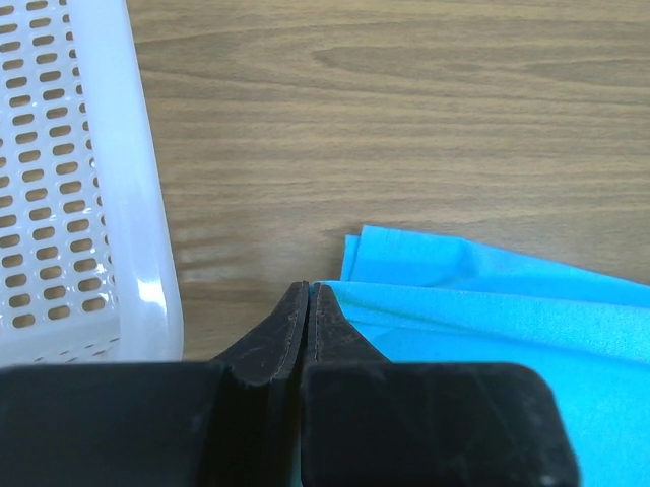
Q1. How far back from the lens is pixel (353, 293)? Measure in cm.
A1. 18.3

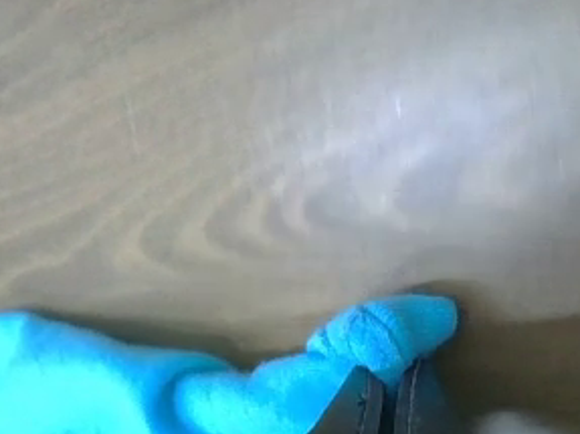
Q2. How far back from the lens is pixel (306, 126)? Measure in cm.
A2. 15.8

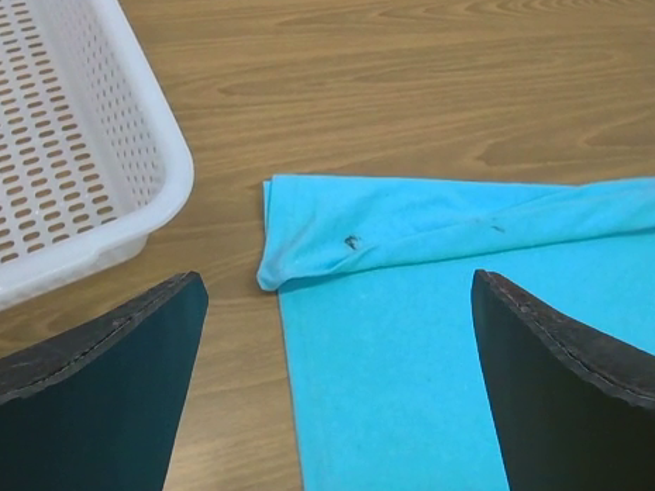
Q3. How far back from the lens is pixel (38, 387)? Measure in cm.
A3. 7.7

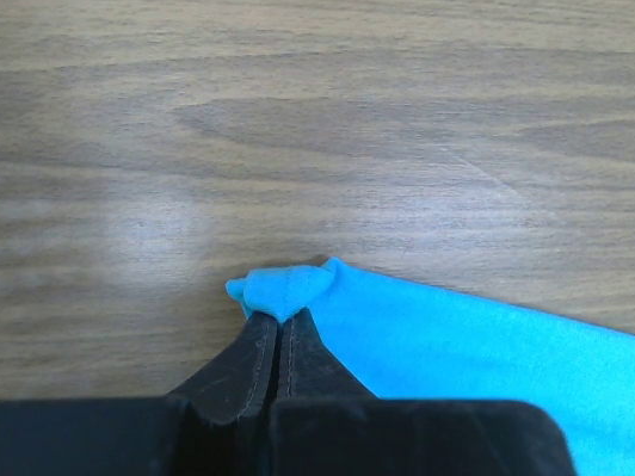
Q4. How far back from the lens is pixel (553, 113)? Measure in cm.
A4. 16.4

